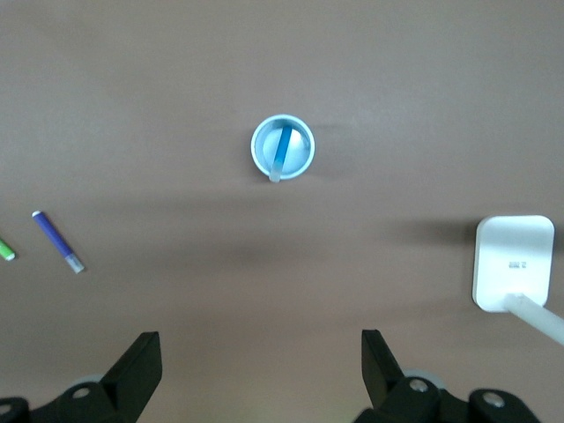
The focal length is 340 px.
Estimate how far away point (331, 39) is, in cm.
54.4
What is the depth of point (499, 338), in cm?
61.6
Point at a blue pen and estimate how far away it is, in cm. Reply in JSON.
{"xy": [40, 216], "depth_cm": 60.9}
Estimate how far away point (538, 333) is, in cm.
61.0
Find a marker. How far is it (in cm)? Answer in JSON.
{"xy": [6, 251], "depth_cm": 62.8}
